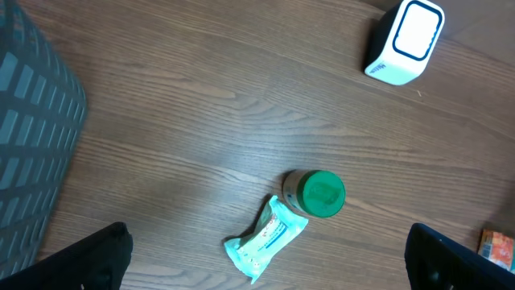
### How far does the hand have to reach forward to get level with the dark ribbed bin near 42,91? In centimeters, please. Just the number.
16.7

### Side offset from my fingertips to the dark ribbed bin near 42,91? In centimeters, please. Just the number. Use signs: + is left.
20.1

